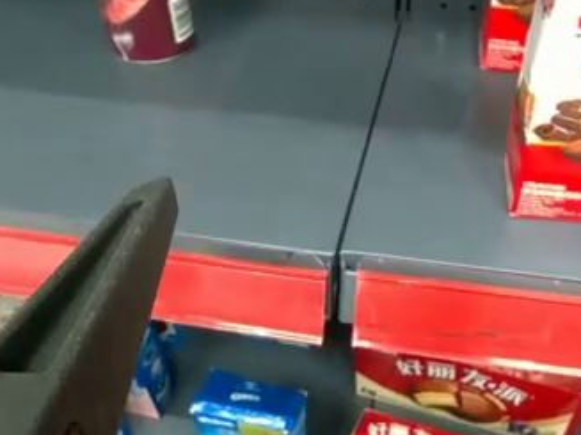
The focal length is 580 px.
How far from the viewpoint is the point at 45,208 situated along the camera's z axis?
342 millimetres

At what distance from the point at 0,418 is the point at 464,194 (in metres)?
0.278

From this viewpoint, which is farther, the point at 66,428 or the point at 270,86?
the point at 270,86

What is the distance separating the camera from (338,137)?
36.5 cm

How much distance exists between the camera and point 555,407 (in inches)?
20.83

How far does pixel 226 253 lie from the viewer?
0.309 meters

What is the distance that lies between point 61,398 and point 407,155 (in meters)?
0.294

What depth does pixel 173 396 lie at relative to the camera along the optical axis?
66.0cm

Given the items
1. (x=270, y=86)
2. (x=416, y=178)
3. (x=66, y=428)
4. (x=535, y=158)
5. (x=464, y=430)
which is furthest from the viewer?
(x=464, y=430)

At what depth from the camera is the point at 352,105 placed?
0.391 meters

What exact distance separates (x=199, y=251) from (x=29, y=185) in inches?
4.71

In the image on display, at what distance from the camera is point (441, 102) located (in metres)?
0.388

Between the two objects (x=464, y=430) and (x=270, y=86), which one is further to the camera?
(x=464, y=430)

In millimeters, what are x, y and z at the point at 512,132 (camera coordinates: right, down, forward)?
(122, -47, 301)

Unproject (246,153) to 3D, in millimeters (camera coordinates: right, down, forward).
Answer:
(-25, -40, 363)

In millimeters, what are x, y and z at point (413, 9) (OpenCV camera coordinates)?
(108, -181, 490)

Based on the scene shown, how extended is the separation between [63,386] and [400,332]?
227 mm

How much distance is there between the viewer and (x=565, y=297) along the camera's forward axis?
25.8 centimetres

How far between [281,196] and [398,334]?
0.336ft

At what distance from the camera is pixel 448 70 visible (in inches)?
16.50

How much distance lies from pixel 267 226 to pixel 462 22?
28.0 centimetres

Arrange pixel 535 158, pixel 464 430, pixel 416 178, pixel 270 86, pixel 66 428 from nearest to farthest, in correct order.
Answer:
pixel 66 428 < pixel 535 158 < pixel 416 178 < pixel 270 86 < pixel 464 430

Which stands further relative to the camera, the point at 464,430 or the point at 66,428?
the point at 464,430
